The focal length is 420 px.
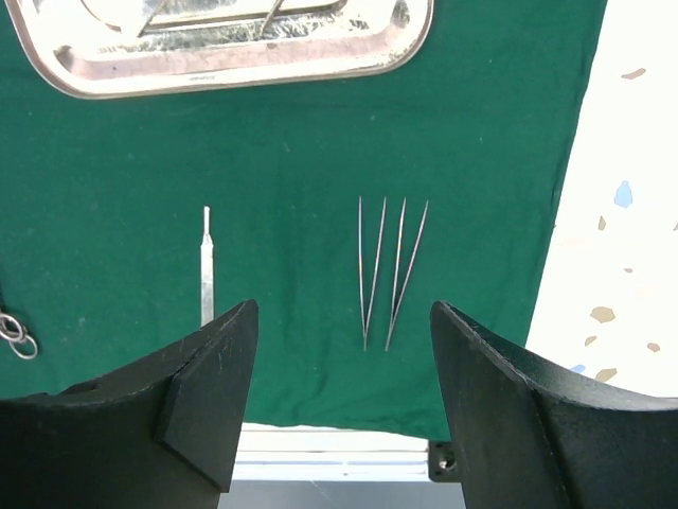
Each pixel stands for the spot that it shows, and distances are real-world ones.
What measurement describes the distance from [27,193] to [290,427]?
299mm

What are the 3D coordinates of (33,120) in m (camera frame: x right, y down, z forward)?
(-0.215, -0.096, 0.282)

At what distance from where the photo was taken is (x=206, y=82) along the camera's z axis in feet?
0.865

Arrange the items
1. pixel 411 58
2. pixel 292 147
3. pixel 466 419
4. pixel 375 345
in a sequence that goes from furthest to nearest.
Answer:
1. pixel 375 345
2. pixel 292 147
3. pixel 411 58
4. pixel 466 419

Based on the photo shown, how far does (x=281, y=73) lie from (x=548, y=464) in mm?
256

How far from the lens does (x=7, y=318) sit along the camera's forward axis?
36.0 centimetres

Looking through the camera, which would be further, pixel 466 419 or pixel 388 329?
pixel 388 329

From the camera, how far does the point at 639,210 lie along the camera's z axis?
0.286 m

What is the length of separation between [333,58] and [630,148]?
0.200 m

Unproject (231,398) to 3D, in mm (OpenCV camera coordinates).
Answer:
(-32, 38, 115)

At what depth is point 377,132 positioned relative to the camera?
0.272 metres

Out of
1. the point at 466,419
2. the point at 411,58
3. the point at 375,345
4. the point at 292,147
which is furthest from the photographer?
the point at 375,345

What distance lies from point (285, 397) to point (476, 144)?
271mm

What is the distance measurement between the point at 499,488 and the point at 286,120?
9.63 inches

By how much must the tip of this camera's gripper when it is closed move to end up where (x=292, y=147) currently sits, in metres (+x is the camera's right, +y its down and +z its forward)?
(-0.035, -0.094, 0.131)

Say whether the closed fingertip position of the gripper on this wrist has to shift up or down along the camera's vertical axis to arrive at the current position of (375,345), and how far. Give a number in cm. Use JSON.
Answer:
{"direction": "down", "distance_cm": 5.3}

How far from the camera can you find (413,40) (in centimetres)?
24.6

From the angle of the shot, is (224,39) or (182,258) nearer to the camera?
(224,39)

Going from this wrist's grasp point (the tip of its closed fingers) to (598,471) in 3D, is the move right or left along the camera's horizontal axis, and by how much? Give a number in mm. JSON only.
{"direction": "right", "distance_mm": 35}

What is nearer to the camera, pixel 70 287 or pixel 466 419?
pixel 466 419

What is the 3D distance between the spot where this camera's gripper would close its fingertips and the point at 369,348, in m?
0.213

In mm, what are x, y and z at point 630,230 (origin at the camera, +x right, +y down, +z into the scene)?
(202, -22, 294)

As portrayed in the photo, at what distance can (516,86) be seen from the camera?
0.254m

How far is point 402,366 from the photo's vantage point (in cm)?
36.0

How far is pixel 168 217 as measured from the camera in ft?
1.021

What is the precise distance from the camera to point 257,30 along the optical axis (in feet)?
0.815

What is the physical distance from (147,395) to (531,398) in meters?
0.064
